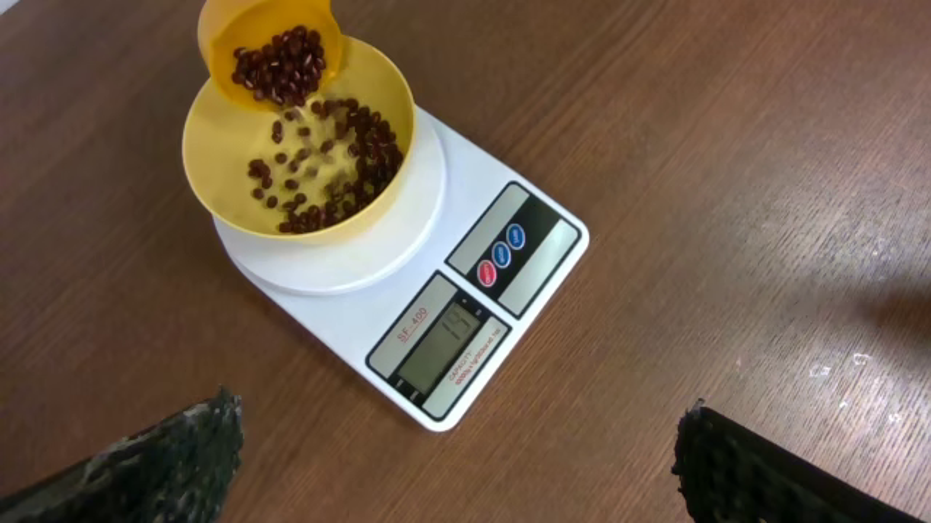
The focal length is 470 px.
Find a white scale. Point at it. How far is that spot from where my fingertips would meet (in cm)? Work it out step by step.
Where the fingertips would meet: pixel (461, 429), depth ≈ 9.5 cm
White scale: pixel (572, 237), depth ≈ 28.8 cm
Forward = object depth − fingertip depth = 28.8 − 9.5 = 19.3 cm
Right of the fingertips ≈ 6.5 cm
Down from the fingertips ≈ -4.9 cm
Total distance = √(forward² + right² + down²) = √(19.3² + 6.5² + (-4.9)²) = 20.9 cm
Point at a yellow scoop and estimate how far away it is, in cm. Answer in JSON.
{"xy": [277, 42], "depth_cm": 22.0}
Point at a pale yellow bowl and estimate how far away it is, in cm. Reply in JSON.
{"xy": [204, 160], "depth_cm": 24.6}
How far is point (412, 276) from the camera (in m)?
0.28
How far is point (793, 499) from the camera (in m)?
0.07
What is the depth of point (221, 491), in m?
0.09
